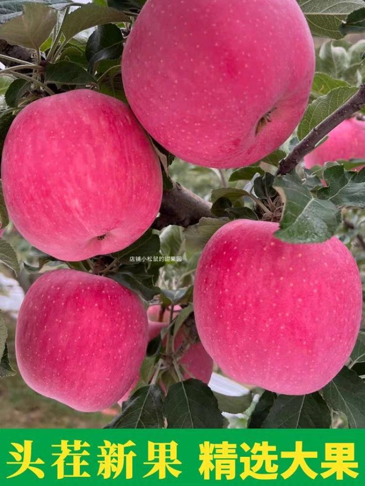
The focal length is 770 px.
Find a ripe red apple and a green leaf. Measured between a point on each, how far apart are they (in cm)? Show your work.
Ripe red apple: at (80, 339), depth ≈ 43.8 cm
Green leaf: at (298, 412), depth ≈ 45.5 cm
Gap in the image plane ≈ 13.4 cm
Depth gap = 45.5 - 43.8 = 1.7 cm
Total distance = √(gap in the image plane² + depth gap²) = √(13.4² + 1.7²) = 13.5 cm
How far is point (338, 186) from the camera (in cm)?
40.9
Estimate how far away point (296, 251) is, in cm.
38.9
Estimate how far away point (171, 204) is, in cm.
47.6
